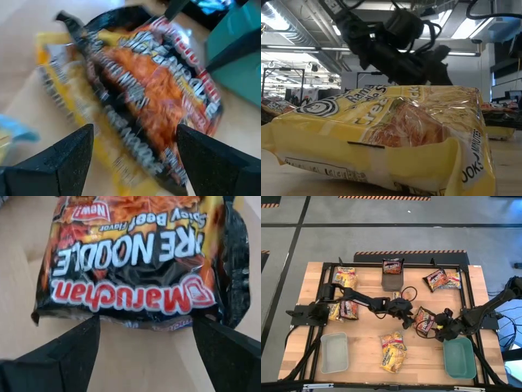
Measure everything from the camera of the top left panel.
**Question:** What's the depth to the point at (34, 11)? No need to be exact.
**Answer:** 0.18 m

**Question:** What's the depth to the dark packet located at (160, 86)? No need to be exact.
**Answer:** 0.13 m

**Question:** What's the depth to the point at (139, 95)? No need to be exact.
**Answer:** 0.12 m

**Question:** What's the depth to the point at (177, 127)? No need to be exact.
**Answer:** 0.11 m

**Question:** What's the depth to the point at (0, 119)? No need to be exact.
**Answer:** 0.09 m

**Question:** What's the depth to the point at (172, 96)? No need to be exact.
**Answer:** 0.13 m

